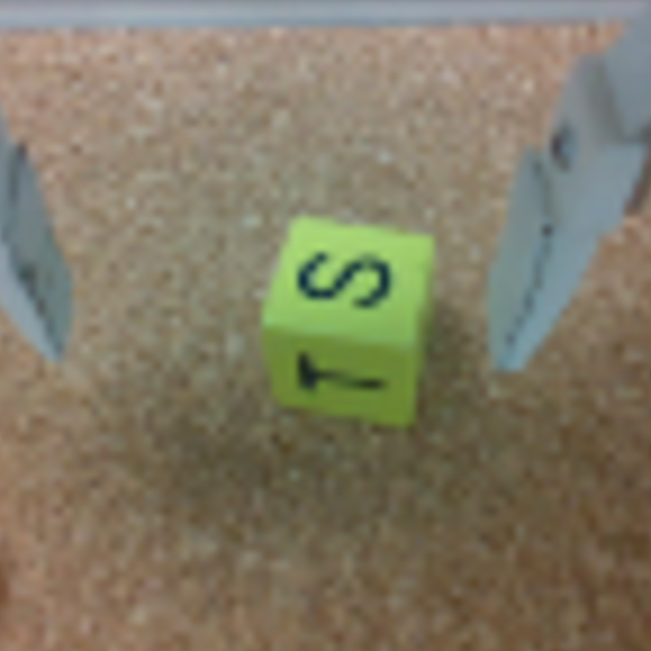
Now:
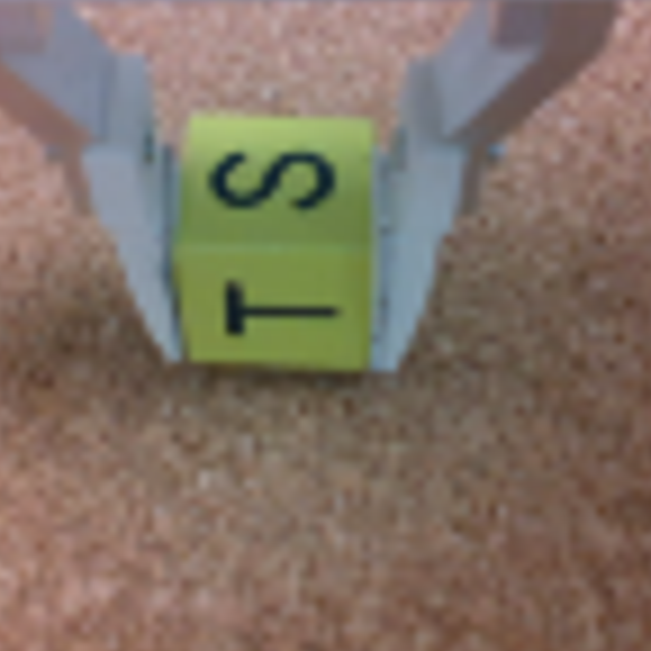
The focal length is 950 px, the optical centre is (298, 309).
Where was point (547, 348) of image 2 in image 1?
[579, 404]
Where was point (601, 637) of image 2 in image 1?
[580, 638]
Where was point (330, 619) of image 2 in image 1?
[371, 591]
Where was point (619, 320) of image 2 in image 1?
[644, 389]
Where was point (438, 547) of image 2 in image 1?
[463, 550]
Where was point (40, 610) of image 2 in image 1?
[156, 550]
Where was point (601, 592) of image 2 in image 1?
[587, 604]
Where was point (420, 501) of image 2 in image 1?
[455, 513]
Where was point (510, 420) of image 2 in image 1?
[539, 459]
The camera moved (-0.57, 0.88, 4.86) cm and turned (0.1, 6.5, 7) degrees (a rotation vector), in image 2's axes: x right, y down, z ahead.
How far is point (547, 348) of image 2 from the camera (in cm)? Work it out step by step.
Same point in image 1: (579, 404)
Lens distortion: small
Without the rotation = (579, 404) rotated by (-0.1, -6.5, -7) degrees = (475, 376)
Disparity in x = 475 − 547 = -72 px
Pixels from centre = 475 − 298 = 177 px
Depth = (focal length × move right − pixels from centre × move ahead) / disparity = (950 × (-0.57) − 177 × 4.86) / (-72) = (-541.5 − 860.22) / (-72) = -1401.72 / (-72) = 19.5 cm
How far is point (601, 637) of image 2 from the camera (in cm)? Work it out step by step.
Same point in image 1: (580, 638)
Lens distortion: small
Without the rotation = (580, 638) rotated by (-0.1, -6.5, -7) degrees = (503, 601)
Disparity in x = 503 − 601 = -98 px
Pixels from centre = 503 − 298 = 205 px
Depth = (focal length × move right − pixels from centre × move ahead) / disparity = (950 × (-0.57) − 205 × 4.86) / (-98) = (-541.5 − 996.3) / (-98) = -1537.8 / (-98) = 15.7 cm
